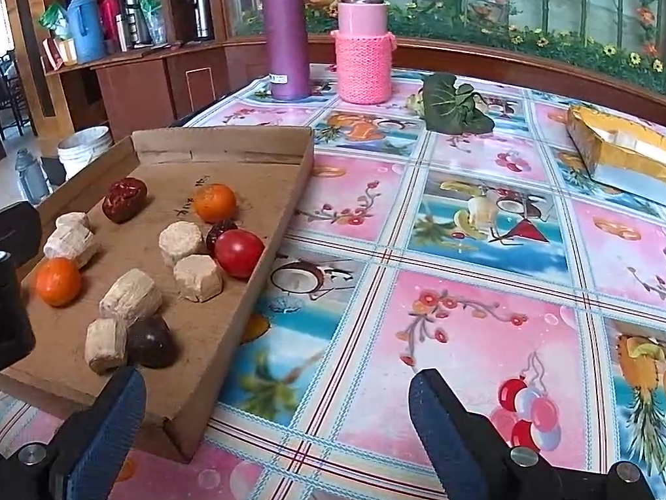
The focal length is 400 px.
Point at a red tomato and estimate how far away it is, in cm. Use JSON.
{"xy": [236, 250], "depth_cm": 23.7}
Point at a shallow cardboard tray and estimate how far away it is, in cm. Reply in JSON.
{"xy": [265, 164], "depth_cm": 37.9}
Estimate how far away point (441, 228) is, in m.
0.28
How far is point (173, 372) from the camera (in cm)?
19.7
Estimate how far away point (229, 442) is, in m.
0.17
